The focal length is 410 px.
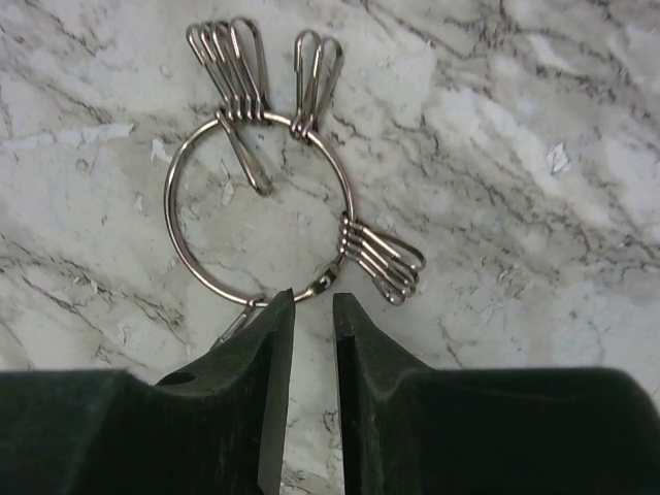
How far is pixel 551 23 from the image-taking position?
139 millimetres

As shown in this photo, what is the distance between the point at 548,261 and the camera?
0.527 feet

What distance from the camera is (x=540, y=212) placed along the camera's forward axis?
0.156m

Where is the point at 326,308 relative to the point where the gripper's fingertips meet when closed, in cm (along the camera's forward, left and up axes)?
(3.1, -0.4, -0.8)

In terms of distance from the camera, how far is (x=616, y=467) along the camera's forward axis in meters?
0.029

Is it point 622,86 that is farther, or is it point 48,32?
point 48,32

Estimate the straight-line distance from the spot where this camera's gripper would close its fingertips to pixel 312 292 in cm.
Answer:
2.8

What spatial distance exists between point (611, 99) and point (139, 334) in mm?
223

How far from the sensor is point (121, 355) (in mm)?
204

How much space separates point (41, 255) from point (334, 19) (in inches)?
6.82

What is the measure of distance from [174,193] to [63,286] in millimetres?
80

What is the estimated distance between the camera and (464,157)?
0.155 m

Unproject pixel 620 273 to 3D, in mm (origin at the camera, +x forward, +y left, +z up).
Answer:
(158, -113, -10)

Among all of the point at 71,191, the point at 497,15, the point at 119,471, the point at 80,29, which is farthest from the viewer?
the point at 71,191

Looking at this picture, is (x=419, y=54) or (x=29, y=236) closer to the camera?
(x=419, y=54)

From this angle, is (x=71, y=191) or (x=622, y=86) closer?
(x=622, y=86)

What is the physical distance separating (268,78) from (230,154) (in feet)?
0.110

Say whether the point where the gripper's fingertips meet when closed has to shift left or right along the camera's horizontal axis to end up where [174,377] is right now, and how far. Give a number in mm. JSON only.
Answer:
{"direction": "left", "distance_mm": 21}

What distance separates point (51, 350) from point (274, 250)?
13.7 centimetres

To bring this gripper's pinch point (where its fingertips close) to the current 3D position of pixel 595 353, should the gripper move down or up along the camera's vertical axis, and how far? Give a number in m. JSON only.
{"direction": "down", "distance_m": 0.025}

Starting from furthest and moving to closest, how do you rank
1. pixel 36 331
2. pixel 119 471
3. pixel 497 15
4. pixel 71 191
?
1. pixel 36 331
2. pixel 71 191
3. pixel 497 15
4. pixel 119 471

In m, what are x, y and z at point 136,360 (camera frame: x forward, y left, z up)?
(0.204, 0.099, -0.056)

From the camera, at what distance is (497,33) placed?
142 millimetres

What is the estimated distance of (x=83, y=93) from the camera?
0.170 metres

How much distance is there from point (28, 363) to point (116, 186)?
0.385 ft

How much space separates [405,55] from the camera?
148mm

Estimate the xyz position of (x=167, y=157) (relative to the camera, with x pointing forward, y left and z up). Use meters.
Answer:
(0.172, 0.070, 0.039)
